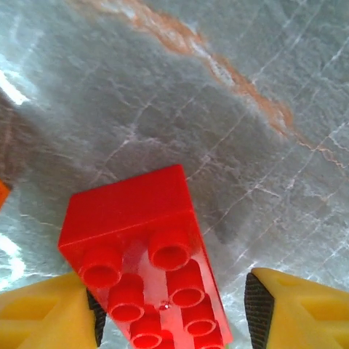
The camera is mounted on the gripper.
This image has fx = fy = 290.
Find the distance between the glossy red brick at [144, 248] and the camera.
6.5 cm

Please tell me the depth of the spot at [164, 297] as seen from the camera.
7.7 cm

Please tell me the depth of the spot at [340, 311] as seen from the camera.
6.8 cm

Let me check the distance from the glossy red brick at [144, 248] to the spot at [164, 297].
2.1 cm

